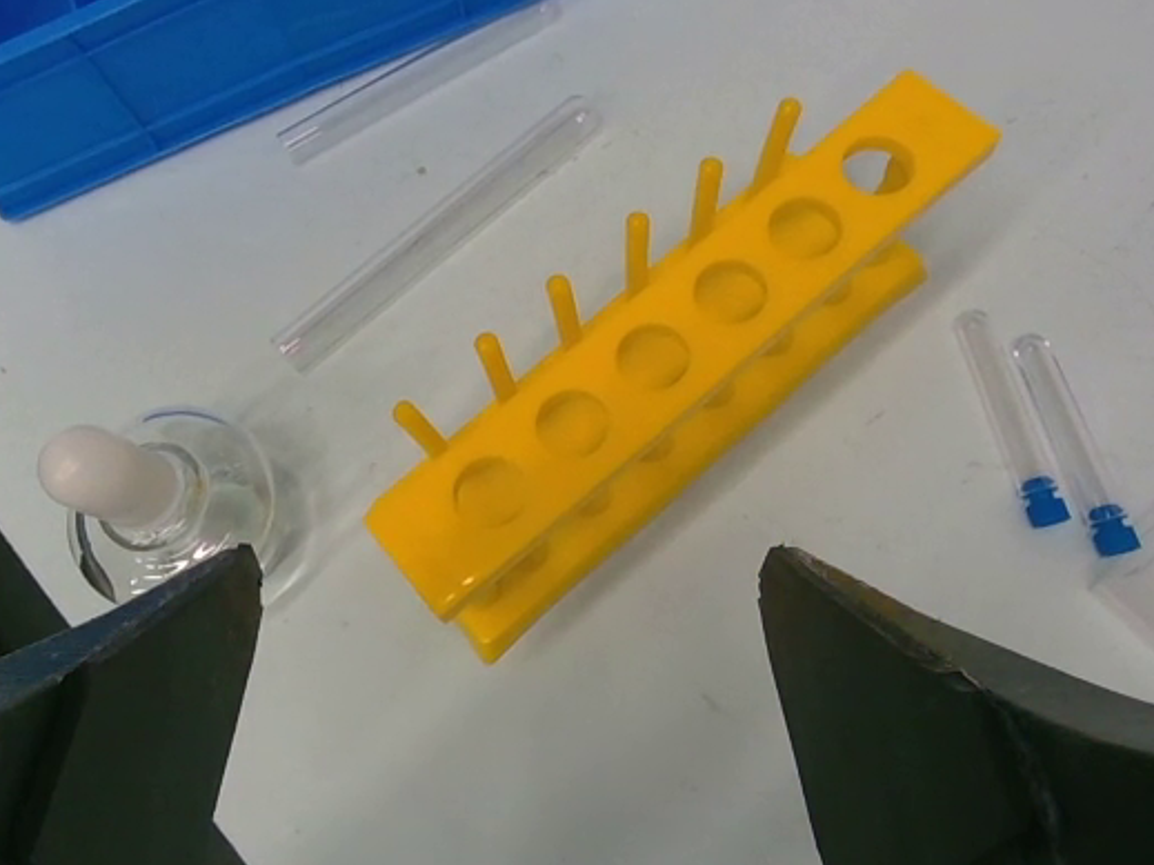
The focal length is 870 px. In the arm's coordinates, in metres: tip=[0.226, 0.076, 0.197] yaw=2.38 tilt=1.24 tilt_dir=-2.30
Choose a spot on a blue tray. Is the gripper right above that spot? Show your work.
Blue tray: at (47, 61)
Spot straight below the gripper: (569, 685)
Gap right in the picture ≈ -0.207 m
Gap up in the picture ≈ 0.248 m
Picture right, in the arm's axes = (cos(yaw), sin(yaw)) = (cos(2.38), sin(2.38)) = (-0.724, 0.690)
Picture up, in the arm's axes = (-sin(yaw), cos(yaw)) = (-0.690, -0.724)
Move = gap right * picture right + gap up * picture up = -0.207 * (-0.724, 0.690) + 0.248 * (-0.690, -0.724) = (-0.021, -0.322) m
New position = tip + move = (0.226, 0.076) + (-0.021, -0.322) = (0.205, -0.246) m
Length of the move = sqrt((-0.021)^2 + (-0.322)^2) = 0.323 m
Lined up (within 0.02 m)? 0.323 >= 0.02, so no
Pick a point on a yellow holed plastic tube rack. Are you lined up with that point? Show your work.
Yellow holed plastic tube rack: at (521, 501)
Spot straight below the gripper: (569, 685)
Gap right in the picture ≈ -0.008 m
Gap up in the picture ≈ 0.043 m
Picture right, in the arm's axes = (cos(yaw), sin(yaw)) = (cos(2.38), sin(2.38)) = (-0.724, 0.690)
Picture up, in the arm's axes = (-sin(yaw), cos(yaw)) = (-0.690, -0.724)
Move = gap right * picture right + gap up * picture up = -0.008 * (-0.724, 0.690) + 0.043 * (-0.690, -0.724) = (-0.024, -0.037) m
New position = tip + move = (0.226, 0.076) + (-0.024, -0.037) = (0.202, 0.039) m
Length of the move = sqrt((-0.024)^2 + (-0.037)^2) = 0.044 m
Lined up (within 0.02 m)? 0.044 >= 0.02, so no
